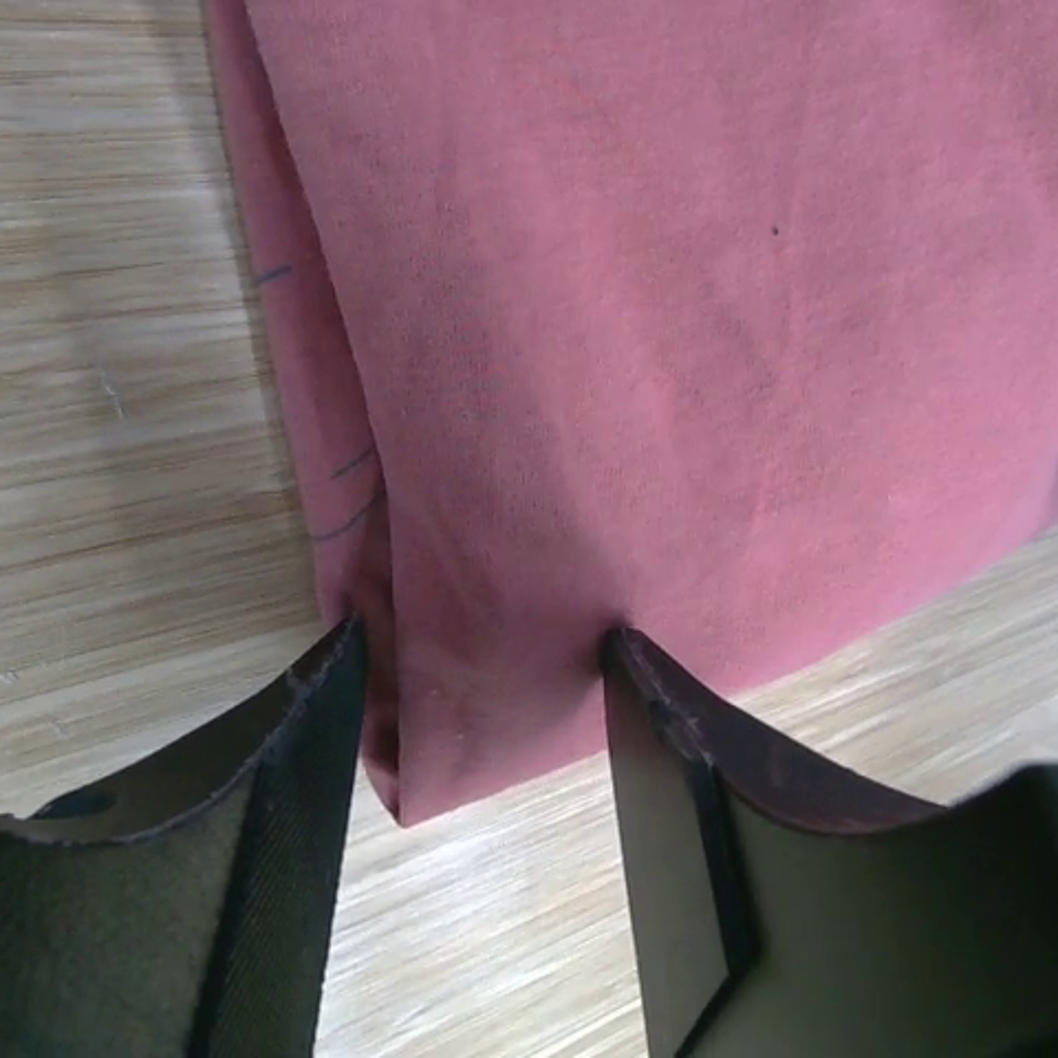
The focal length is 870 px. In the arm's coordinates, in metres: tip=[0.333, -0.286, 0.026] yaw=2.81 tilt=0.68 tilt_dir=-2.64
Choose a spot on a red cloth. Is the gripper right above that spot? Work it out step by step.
Red cloth: at (706, 325)
Where the gripper would land: (489, 639)
Offset right in the image ~ 0.043 m
Offset up in the image ~ 0.051 m
Image right, in the arm's axes = (cos(yaw), sin(yaw)) = (cos(2.81), sin(2.81)) = (-0.946, 0.326)
Image up, in the arm's axes = (-sin(yaw), cos(yaw)) = (-0.326, -0.946)
Move = offset right * image right + offset up * image up = 0.043 * (-0.946, 0.326) + 0.051 * (-0.326, -0.946) = (-0.057, -0.034) m
Target = tip + move = (0.333, -0.286) + (-0.057, -0.034) = (0.276, -0.320) m
Length of the move = sqrt((-0.057)**2 + (-0.034)**2) = 0.066 m
Lined up (within 0.02 m)? 0.066 >= 0.02, so no
